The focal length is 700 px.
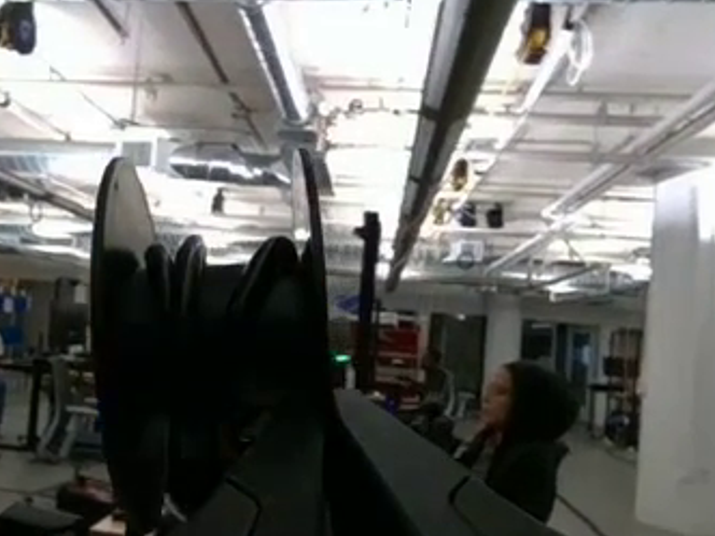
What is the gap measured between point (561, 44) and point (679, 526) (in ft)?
11.506

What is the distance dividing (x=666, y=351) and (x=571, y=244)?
1122 mm

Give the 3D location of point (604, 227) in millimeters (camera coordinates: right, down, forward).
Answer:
(1951, -320, 5950)

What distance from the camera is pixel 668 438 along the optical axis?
5.301m

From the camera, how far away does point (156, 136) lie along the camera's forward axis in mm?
5601

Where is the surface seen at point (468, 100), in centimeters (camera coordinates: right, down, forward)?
(47.1, -73.3, 319.1)

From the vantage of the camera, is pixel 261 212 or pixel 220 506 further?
pixel 261 212

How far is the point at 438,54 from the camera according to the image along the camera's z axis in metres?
2.723

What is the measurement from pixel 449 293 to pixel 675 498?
2194 mm

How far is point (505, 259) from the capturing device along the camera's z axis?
593.2 centimetres

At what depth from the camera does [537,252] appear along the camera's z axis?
5986mm

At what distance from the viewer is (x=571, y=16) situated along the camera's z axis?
3605mm

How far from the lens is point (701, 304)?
526.8 cm

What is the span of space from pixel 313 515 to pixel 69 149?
6136mm

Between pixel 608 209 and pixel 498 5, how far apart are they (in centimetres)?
407.5

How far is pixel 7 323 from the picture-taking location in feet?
18.327

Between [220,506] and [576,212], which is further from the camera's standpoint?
[576,212]

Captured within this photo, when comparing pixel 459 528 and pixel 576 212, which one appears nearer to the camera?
pixel 459 528

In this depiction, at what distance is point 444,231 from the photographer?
598.6 cm

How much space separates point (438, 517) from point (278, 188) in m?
5.923

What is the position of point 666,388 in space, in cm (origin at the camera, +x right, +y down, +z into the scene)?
(220.9, 88.3, 534.9)
